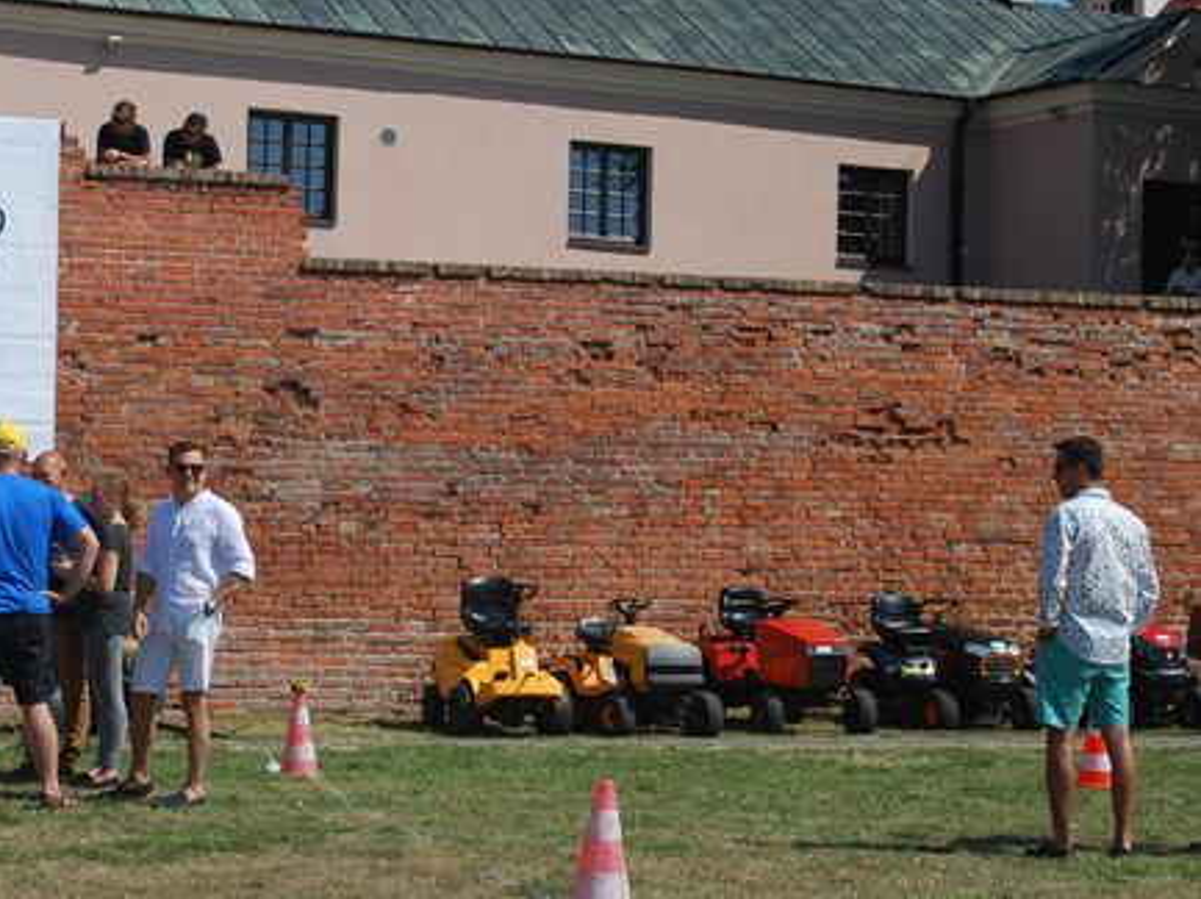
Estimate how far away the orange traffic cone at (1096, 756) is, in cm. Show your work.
Opposite edges: (1095, 730), (1094, 790)
Actual span ≈ 33.3 cm
Apparent span = √((1095 − 1094)² + (790 − 730)²) = 60 px
Focal length ≈ 2730 px
Distance from the camera = focal length × actual span ÷ apparent span = 2730 × 33.3 ÷ 60 = 1515.1 cm
